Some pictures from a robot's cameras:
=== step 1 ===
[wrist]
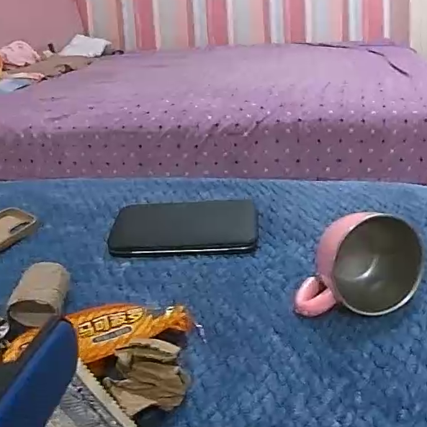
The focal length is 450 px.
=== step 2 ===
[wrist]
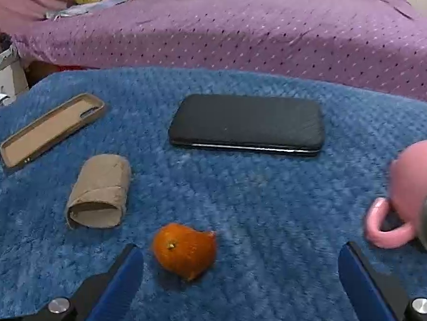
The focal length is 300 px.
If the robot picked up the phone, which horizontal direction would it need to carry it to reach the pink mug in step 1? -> right
